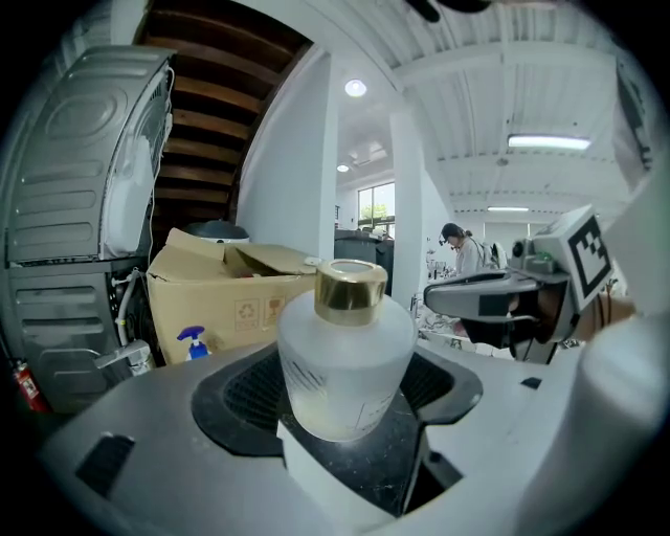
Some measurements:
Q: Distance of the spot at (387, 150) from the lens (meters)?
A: 3.63 m, roughly.
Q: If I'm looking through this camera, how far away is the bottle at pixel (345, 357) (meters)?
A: Roughly 0.06 m.
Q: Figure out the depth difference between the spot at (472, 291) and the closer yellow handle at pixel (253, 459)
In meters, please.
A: This image doesn't seem to have a yellow handle in it.
